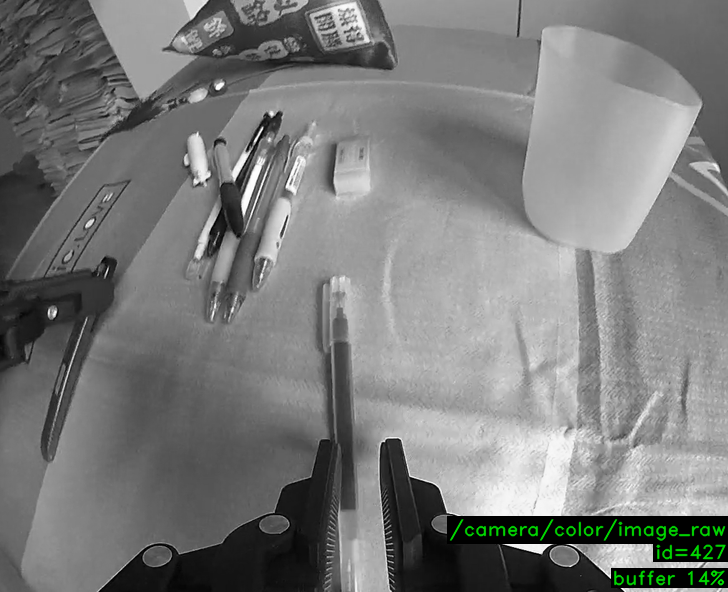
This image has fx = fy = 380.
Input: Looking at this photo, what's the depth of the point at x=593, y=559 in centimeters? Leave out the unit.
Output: 9.9
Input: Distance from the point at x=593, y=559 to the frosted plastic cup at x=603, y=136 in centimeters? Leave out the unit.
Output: 16.0
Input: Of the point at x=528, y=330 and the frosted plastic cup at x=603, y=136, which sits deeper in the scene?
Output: point at x=528, y=330
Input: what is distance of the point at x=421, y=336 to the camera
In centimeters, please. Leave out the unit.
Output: 15.8
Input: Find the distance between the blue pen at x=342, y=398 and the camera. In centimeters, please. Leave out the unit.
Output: 14.6
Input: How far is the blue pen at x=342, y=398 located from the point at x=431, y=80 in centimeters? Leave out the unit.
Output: 26.3
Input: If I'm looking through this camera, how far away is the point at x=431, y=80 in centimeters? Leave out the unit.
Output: 27.7
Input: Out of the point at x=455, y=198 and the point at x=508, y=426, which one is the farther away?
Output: point at x=455, y=198
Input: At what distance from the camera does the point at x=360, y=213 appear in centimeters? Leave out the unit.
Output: 20.2
